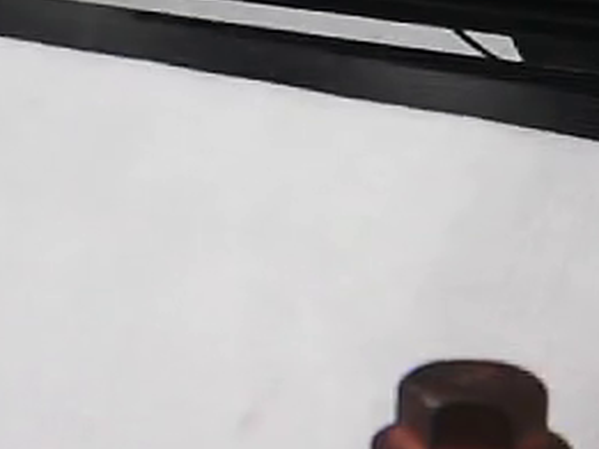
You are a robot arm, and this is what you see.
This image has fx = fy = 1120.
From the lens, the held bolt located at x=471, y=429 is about 10.2 cm away.
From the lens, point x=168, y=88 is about 54.0 cm away.
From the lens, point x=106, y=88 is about 56.4 cm away.
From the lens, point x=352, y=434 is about 37.8 cm away.
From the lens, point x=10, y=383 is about 47.8 cm away.
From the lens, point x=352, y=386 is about 39.0 cm away.
